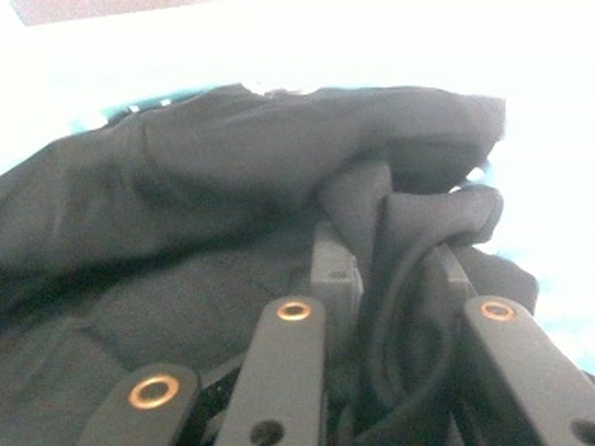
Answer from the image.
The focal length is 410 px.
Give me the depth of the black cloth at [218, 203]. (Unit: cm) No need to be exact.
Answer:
approximately 13 cm
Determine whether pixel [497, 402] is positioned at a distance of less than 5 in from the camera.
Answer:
yep
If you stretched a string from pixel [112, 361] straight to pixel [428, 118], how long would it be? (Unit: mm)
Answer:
approximately 118 mm
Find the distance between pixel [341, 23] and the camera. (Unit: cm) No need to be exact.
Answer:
approximately 24 cm
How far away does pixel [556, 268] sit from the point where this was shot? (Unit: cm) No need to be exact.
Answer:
approximately 21 cm
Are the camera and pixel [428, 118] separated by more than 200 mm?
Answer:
nope
